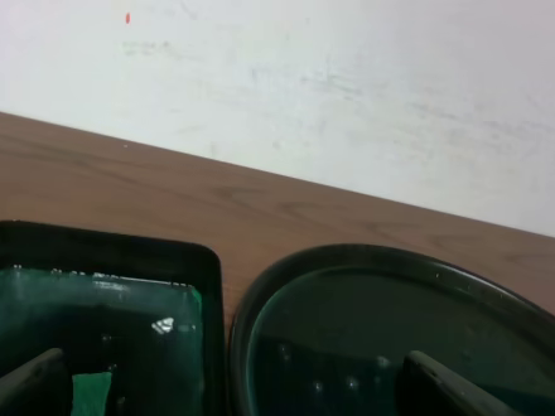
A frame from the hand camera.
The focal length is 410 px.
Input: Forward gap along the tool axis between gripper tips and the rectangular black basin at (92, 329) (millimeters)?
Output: 165 millimetres
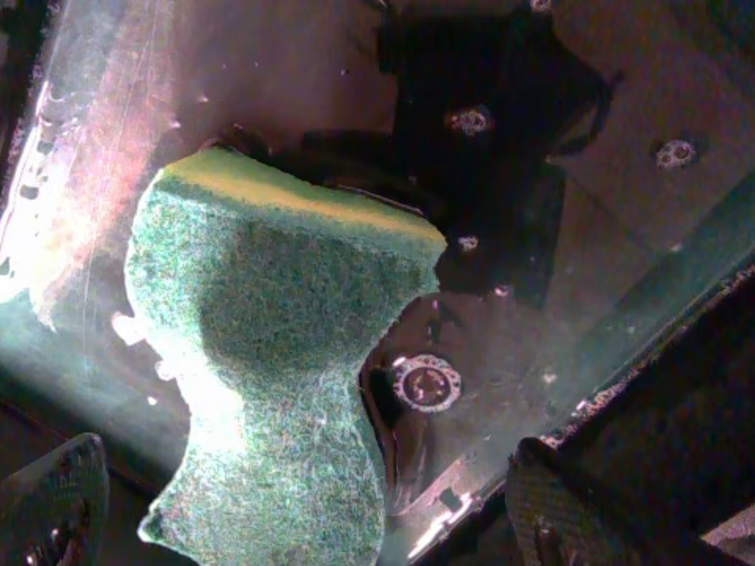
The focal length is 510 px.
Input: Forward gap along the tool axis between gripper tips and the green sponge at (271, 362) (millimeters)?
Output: 23 millimetres
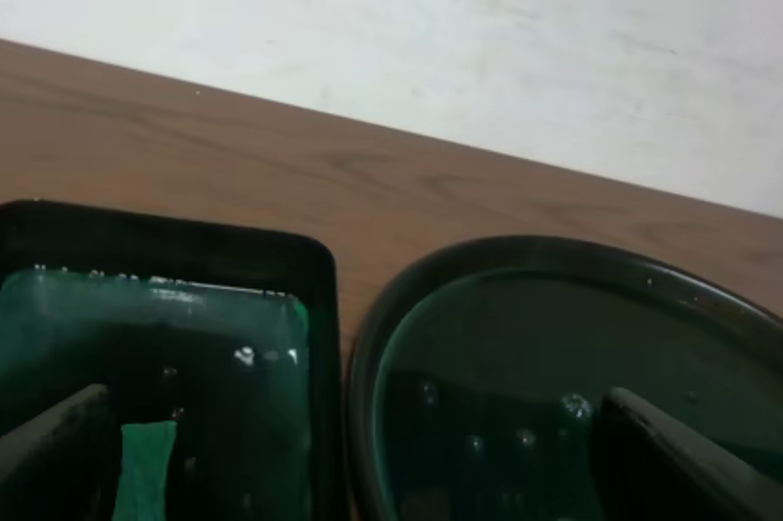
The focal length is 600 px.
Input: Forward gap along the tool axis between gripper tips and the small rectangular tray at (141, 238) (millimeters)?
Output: 224 millimetres
